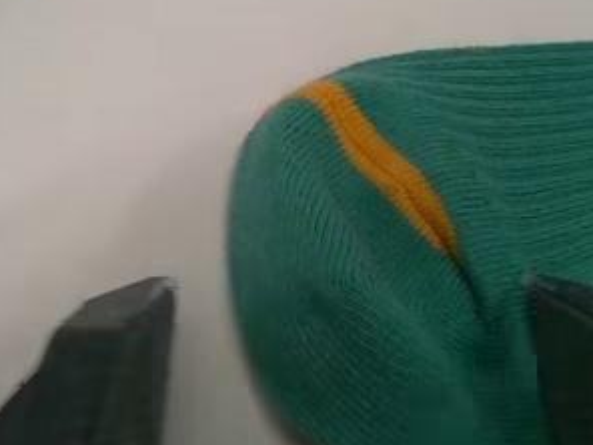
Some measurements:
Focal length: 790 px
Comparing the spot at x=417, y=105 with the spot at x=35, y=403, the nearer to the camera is the spot at x=35, y=403.
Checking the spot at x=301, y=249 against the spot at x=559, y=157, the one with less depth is the spot at x=301, y=249.
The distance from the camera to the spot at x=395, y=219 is 10.3 cm.
